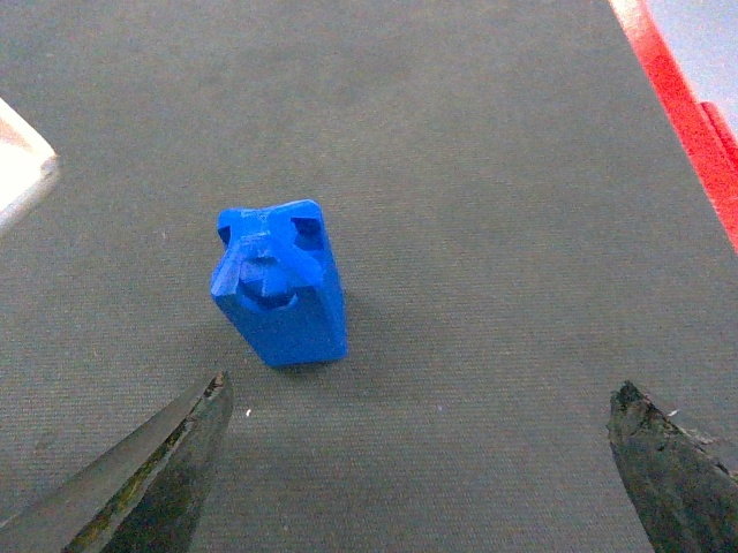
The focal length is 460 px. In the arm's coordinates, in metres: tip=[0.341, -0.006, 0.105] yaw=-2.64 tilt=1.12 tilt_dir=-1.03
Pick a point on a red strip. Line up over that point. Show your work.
Red strip: pixel (703, 131)
Where the gripper would land: (420, 498)
Gap right in the picture ≈ 0.213 m
Gap up in the picture ≈ 0.243 m
Picture right, in the arm's axes = (cos(yaw), sin(yaw)) = (cos(-2.64), sin(-2.64)) = (-0.877, -0.481)
Picture up, in the arm's axes = (-sin(yaw), cos(yaw)) = (0.481, -0.877)
Move = gap right × picture right + gap up × picture up = 0.213 × (-0.877, -0.481) + 0.243 × (0.481, -0.877) = (-0.070, -0.316) m
New position = tip + move = (0.341, -0.006) + (-0.070, -0.316) = (0.271, -0.322) m
Length of the move = √((-0.070)² + (-0.316)²) = 0.324 m
Lined up before the move (within 0.02 m)? 0.324 ≥ 0.02, so no
